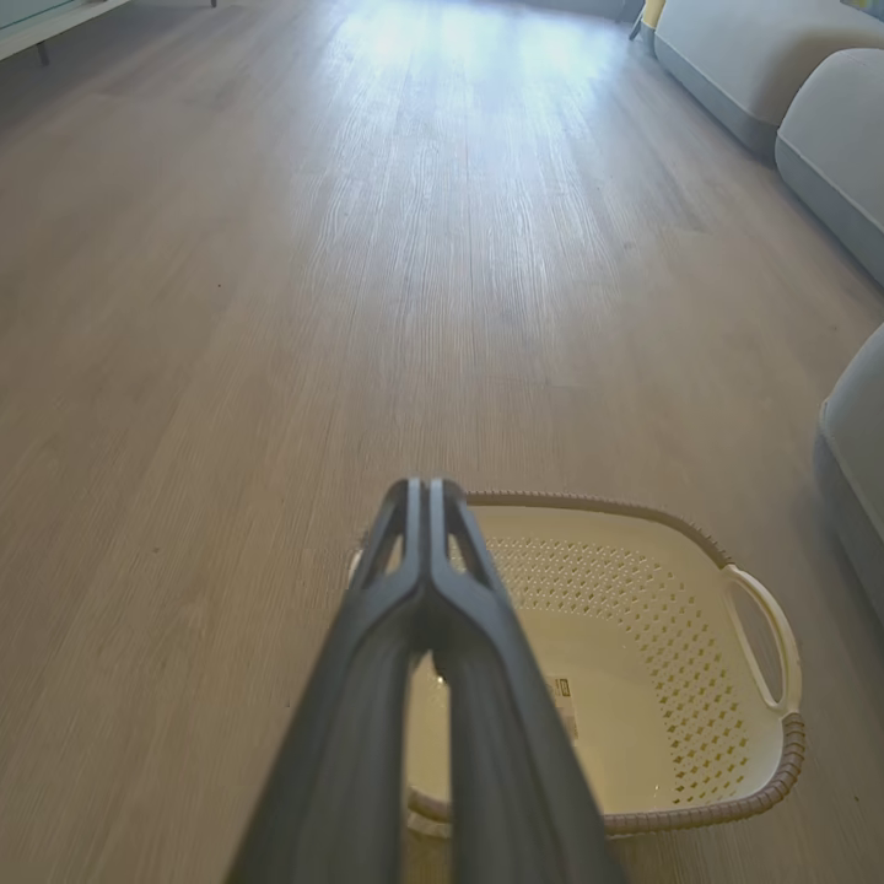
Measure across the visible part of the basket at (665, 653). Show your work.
Actual span ≈ 22.5 cm
Opposite edges: (602, 501), (735, 819)
Apparent span = sqrt((735 - 602)^2 + (819 - 501)^2) = 345 px
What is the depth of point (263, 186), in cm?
114.2
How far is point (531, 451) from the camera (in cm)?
73.2
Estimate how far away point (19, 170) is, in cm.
107.5
